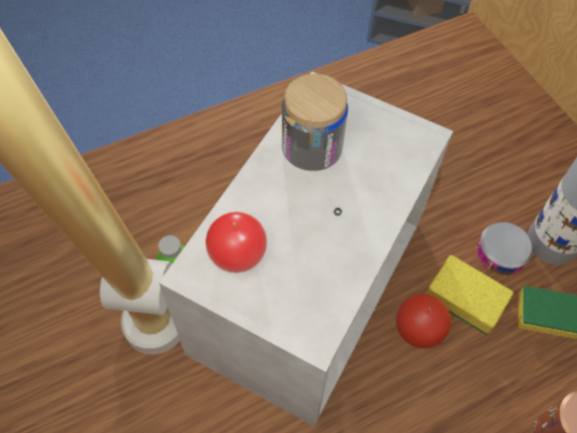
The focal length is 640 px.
> Not the pixel distance, the real one: how far is the sponge at (470, 294) from the can at (504, 248)?
105 mm
> So how far away from us is the can at (504, 248) in this picture?
1030 mm
> Which one is closer to the lens, the sponge at (470, 294) or the jar at (314, 122), in this image?
The jar
